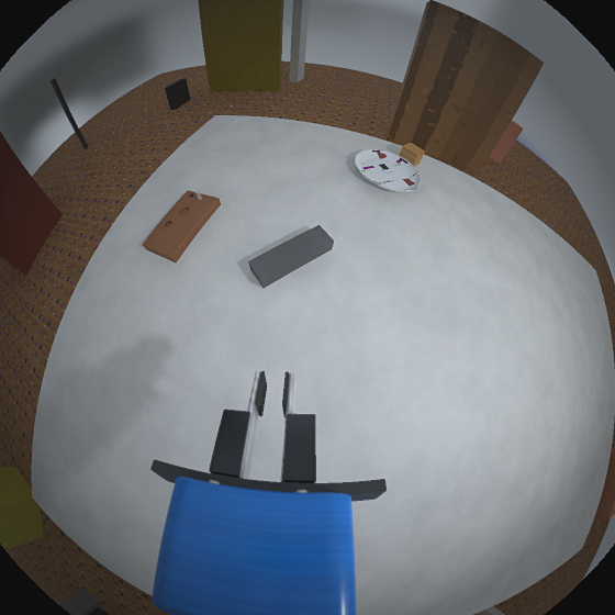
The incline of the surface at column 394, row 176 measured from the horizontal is 0°.
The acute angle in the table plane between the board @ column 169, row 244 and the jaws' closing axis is 68°.
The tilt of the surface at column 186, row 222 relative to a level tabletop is 0°.
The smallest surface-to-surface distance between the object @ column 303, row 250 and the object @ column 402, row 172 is 15 cm.
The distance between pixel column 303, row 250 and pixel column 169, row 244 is 19 cm.
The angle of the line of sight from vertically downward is 22°.
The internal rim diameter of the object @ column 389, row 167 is 13 cm.
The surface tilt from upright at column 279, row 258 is 90°.
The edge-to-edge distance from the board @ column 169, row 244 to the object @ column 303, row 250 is 11 cm.
